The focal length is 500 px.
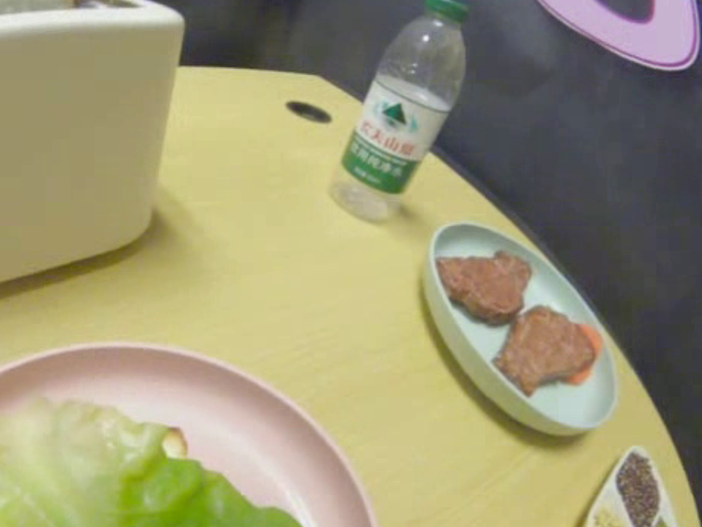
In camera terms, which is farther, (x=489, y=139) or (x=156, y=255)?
(x=489, y=139)

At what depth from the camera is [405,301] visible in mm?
361

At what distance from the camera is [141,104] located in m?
0.201

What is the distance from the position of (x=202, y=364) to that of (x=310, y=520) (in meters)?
0.092

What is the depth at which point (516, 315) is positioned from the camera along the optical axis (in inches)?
15.11

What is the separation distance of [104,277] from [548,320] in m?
0.331

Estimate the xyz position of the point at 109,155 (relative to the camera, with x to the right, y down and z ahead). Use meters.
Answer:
(-0.105, -0.061, 0.207)

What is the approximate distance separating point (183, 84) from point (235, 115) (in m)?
0.090

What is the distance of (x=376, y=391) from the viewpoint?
0.941ft

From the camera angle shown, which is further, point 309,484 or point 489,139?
point 489,139

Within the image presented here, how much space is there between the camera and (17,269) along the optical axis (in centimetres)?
21.1

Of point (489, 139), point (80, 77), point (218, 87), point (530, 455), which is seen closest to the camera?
point (80, 77)

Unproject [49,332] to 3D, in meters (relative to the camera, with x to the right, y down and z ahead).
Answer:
(-0.148, 0.037, 0.213)

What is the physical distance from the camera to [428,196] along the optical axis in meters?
0.518

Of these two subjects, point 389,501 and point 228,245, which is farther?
point 228,245

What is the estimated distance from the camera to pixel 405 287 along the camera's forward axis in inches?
14.68

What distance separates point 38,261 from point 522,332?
0.328 metres

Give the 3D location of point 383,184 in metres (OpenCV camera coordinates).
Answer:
(0.029, -0.070, 0.392)

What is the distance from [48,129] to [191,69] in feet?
1.514

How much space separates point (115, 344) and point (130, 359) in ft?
0.035

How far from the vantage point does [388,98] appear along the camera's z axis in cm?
35.3

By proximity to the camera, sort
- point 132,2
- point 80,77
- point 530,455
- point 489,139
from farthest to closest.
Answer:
point 489,139
point 530,455
point 132,2
point 80,77

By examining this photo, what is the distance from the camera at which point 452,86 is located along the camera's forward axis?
33.8 centimetres
